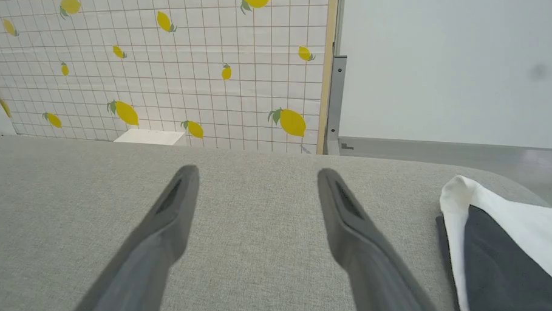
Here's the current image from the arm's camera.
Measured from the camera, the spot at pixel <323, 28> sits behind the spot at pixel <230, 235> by 46.4 cm.
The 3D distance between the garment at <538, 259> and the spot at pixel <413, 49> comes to 78.6 cm.
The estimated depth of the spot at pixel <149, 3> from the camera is 78.5 cm.
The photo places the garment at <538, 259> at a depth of 25.6 cm.
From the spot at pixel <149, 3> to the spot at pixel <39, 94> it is 58.0 cm.
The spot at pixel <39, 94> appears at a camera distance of 99.0 cm.
